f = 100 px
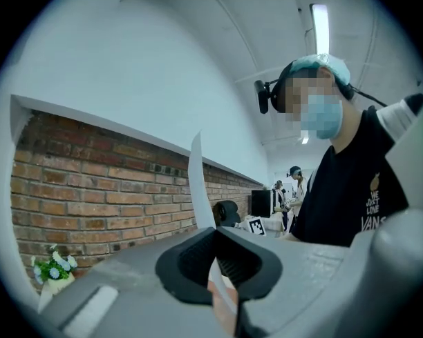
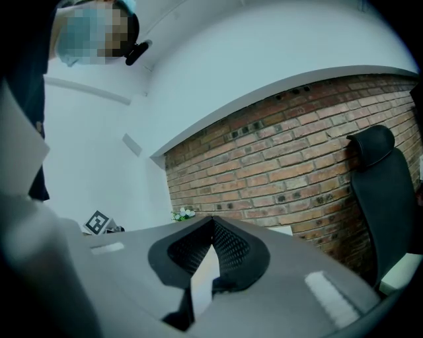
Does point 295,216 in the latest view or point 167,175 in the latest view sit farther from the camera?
That's point 167,175 in the latest view.

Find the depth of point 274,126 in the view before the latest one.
Point 274,126 in the view before the latest one sits about 2.529m away.

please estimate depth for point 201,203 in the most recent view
It's about 0.685m away.

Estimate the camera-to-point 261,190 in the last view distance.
About 0.484m.

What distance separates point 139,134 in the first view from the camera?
It's 0.387m away.

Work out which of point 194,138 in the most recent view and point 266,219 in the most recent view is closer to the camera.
Point 266,219 in the most recent view, I think.

